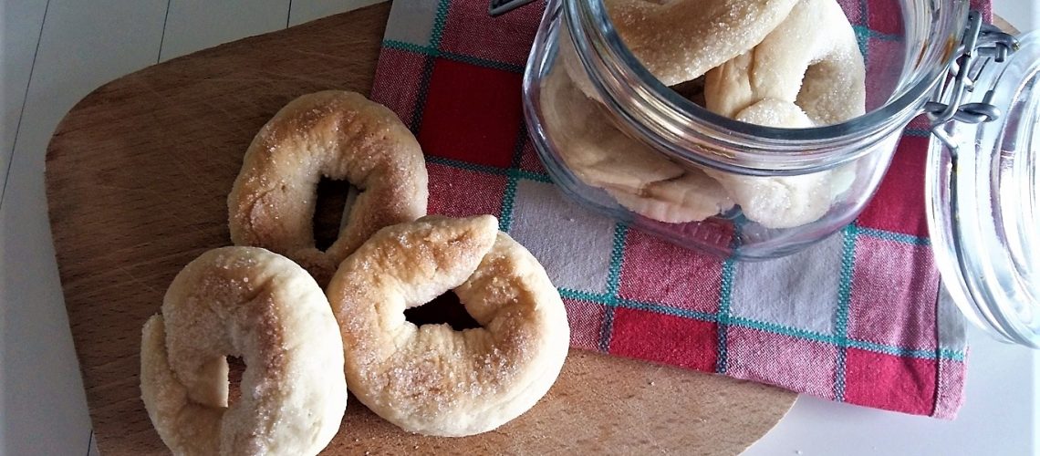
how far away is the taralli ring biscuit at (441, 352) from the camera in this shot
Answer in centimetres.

36.5 cm.

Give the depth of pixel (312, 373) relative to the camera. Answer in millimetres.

344 mm.

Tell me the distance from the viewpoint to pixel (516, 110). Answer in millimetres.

416 mm.

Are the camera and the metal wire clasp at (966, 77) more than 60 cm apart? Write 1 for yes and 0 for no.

0

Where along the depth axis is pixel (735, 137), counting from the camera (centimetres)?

32.8 cm.

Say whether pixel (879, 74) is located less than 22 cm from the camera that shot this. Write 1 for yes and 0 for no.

0

